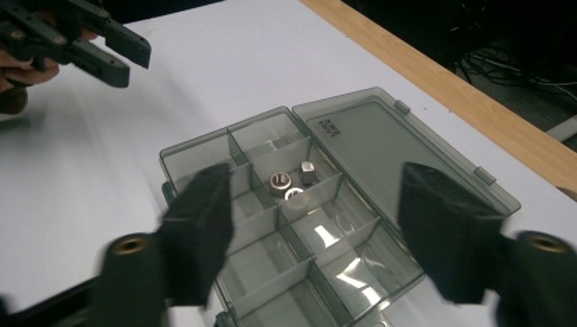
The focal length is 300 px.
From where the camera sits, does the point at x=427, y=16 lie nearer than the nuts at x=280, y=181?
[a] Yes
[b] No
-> b
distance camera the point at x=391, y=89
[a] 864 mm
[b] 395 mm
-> b
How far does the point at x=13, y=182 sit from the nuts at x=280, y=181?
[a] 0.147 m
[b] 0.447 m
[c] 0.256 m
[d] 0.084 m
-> c
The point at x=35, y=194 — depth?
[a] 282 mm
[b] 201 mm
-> a
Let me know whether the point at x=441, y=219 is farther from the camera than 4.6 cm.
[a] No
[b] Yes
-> b
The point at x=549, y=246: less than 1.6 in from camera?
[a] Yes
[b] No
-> b
